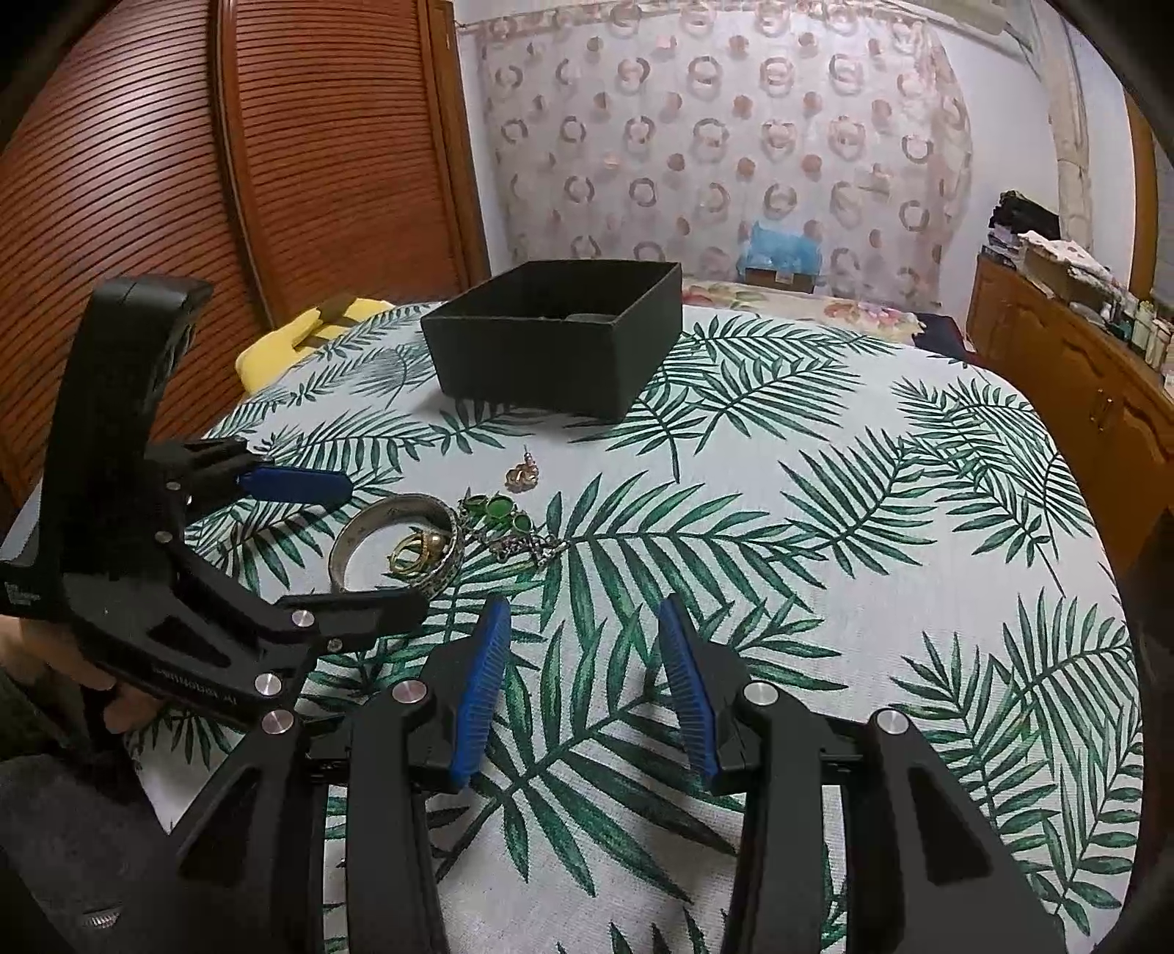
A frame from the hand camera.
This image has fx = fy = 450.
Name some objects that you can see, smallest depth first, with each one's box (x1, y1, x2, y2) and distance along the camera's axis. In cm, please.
1. gold ring: [388, 527, 448, 578]; 18.5 cm
2. green gemstone jewelry: [458, 491, 566, 568]; 19.1 cm
3. black box: [421, 260, 682, 422]; 21.0 cm
4. yellow chair: [235, 294, 393, 395]; 55.3 cm
5. blue plastic bag: [737, 222, 822, 279]; 168.2 cm

